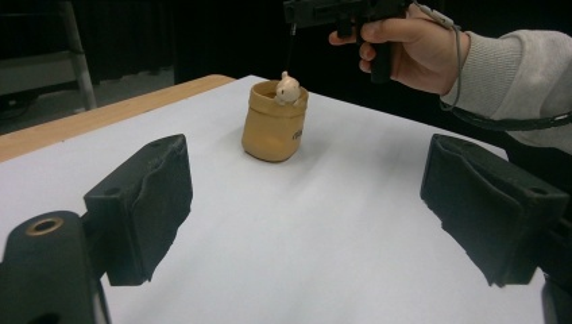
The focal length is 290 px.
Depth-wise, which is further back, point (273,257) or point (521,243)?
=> Point (273,257) is more distant.
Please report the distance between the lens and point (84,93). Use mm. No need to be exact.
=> 1669 mm.
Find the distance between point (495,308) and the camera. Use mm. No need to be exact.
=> Around 229 mm.
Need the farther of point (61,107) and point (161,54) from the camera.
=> Probably point (161,54).
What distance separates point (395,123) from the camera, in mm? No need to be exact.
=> Close to 528 mm.
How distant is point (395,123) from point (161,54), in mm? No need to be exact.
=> approx 2687 mm
